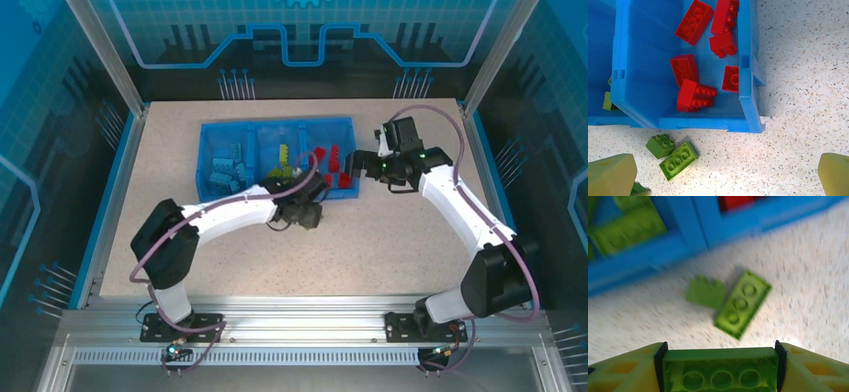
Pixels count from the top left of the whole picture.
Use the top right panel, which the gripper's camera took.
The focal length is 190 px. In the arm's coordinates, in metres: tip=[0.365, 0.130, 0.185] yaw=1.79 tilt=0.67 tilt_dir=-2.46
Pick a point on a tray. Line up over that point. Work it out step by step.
Tray: at (709, 123)
Where the gripper would land: (768, 134)
Error right in the image ≈ -0.063 m
Error up in the image ≈ 0.017 m
Image right, in the arm's axes = (cos(yaw), sin(yaw)) = (cos(1.79), sin(1.79)) = (-0.217, 0.976)
Image up, in the arm's axes = (-sin(yaw), cos(yaw)) = (-0.976, -0.217)
Move = error right * image right + error up * image up = -0.063 * (-0.217, 0.976) + 0.017 * (-0.976, -0.217) = (-0.003, -0.065) m
New position = tip + move = (0.365, 0.130) + (-0.003, -0.065) = (0.362, 0.065) m
Distance to move = sqrt((-0.003)^2 + (-0.065)^2) = 0.065 m
Lined up already (within 0.02 m)? 0.065 >= 0.02, so no
